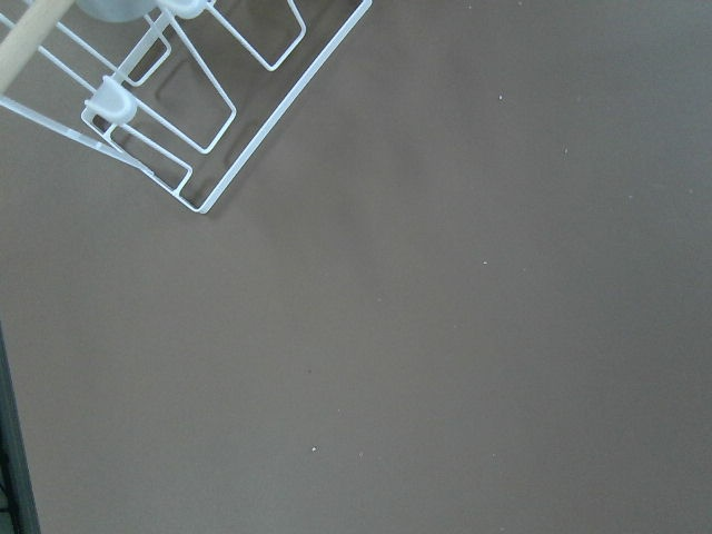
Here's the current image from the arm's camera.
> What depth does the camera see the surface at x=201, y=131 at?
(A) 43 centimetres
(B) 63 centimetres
A
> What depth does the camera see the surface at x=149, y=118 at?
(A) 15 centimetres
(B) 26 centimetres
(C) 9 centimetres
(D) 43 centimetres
D
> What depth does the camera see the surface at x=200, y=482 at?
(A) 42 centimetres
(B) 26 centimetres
A
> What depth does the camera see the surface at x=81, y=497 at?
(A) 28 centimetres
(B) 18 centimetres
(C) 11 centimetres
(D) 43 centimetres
D
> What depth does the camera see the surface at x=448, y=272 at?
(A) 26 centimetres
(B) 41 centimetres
B
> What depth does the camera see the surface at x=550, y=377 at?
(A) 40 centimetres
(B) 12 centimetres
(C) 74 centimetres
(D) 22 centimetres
A
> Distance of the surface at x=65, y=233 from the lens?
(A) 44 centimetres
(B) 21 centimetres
A
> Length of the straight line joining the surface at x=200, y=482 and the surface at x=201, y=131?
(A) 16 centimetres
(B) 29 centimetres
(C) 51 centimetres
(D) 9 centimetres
B
